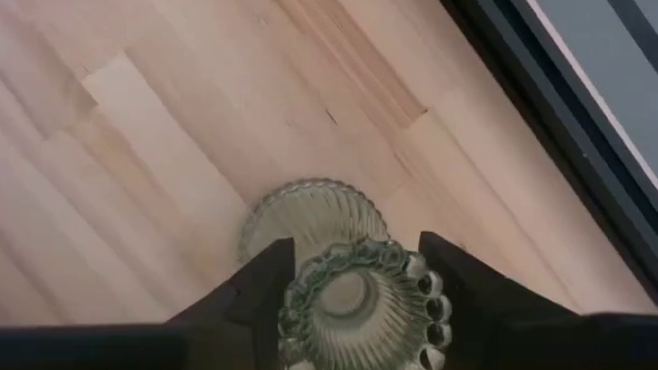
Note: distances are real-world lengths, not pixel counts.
how far away is the spot at x=50, y=69 from the spot at x=521, y=77
20.9cm
how far away is the spot at x=247, y=104 from the spot at x=525, y=187
14.0cm
how far away is the spot at x=67, y=174 from the spot at x=117, y=54
5.7cm
Say the depth of the spot at x=525, y=187.
18.0cm
Please verify whether the lens is less than 12cm from the spot at x=117, y=54.
no
What depth does the camera see the spot at x=247, y=104 at?
16.2cm
Which one is closer up, the spot at x=50, y=69 or the spot at x=599, y=86?
the spot at x=50, y=69
